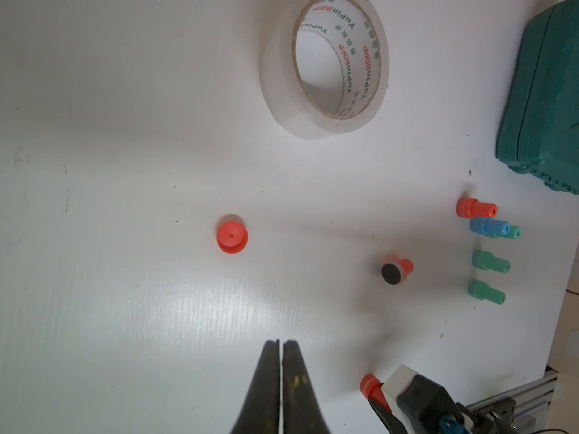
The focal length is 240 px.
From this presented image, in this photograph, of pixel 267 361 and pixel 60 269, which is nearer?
pixel 267 361

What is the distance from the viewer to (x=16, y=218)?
0.491 ft

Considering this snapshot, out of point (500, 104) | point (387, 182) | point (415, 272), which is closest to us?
point (387, 182)

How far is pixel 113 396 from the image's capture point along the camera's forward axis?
0.621 feet

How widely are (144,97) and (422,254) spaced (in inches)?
13.39

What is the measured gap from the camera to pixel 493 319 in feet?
1.405

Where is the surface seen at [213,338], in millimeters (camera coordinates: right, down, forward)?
(-69, 103, 217)

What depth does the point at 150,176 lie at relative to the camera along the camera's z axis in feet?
0.585

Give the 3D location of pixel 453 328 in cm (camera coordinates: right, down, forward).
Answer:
(25.2, 16.0, 37.9)

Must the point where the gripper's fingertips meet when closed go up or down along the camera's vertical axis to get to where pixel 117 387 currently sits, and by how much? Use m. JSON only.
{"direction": "down", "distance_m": 0.077}

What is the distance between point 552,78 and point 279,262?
40.2 centimetres

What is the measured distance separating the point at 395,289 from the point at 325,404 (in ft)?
0.505

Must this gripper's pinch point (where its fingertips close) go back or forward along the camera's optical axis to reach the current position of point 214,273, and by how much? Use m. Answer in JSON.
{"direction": "forward", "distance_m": 0.114}

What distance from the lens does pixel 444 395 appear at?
7.91 inches

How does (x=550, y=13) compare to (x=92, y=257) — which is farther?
(x=550, y=13)

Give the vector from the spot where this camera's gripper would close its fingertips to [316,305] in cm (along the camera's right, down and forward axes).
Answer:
(3.1, 3.8, 16.6)

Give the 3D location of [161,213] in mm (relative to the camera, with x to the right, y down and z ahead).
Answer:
(-100, -3, 185)

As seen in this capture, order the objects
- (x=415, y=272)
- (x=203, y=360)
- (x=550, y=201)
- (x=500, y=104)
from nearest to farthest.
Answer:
(x=203, y=360), (x=415, y=272), (x=500, y=104), (x=550, y=201)

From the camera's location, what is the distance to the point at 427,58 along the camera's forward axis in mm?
278

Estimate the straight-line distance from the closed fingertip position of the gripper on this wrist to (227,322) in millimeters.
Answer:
143

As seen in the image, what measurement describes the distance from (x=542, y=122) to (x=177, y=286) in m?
0.459

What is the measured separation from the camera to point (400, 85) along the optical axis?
26.7 centimetres

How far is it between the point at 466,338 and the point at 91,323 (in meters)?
0.501

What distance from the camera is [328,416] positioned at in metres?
0.293

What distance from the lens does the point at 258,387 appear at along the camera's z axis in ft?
0.227

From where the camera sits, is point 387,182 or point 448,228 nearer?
point 387,182
